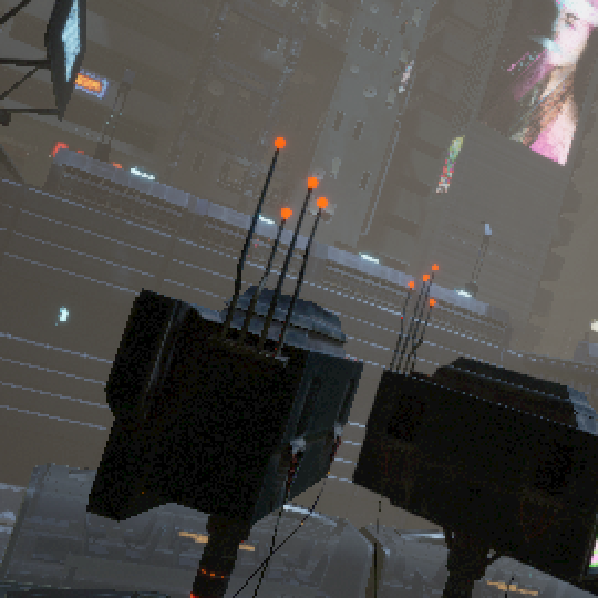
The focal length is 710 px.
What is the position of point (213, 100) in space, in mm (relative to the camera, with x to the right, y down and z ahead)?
(-4751, -12127, 45949)

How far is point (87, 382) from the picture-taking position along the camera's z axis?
32.4 metres

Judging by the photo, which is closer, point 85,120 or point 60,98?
point 60,98

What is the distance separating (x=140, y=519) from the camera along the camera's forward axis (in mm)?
31465

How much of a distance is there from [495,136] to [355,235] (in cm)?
1253

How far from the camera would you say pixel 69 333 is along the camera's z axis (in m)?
32.4

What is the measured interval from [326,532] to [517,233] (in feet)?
86.9

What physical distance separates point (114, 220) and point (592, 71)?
42.2 metres

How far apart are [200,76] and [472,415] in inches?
1580

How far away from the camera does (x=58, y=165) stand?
3230cm

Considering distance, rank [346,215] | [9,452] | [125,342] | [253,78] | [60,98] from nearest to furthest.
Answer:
[125,342]
[60,98]
[9,452]
[253,78]
[346,215]

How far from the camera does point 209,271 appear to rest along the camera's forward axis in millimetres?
33594

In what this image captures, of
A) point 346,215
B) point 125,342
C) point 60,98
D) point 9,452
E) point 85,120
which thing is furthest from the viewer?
point 346,215

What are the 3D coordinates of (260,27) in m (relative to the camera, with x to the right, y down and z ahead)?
(-1.96, -17.00, 46.53)

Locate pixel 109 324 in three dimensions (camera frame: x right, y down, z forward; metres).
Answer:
(-7.79, 1.18, 32.78)

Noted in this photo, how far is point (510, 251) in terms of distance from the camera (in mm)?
50104

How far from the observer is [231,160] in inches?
1832

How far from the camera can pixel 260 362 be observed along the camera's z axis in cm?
492

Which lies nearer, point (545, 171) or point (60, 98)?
point (60, 98)

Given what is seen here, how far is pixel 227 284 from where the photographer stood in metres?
33.8

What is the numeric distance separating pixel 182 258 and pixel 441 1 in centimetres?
3301

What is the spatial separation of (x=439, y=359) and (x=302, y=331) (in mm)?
32315

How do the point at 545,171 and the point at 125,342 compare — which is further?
the point at 545,171
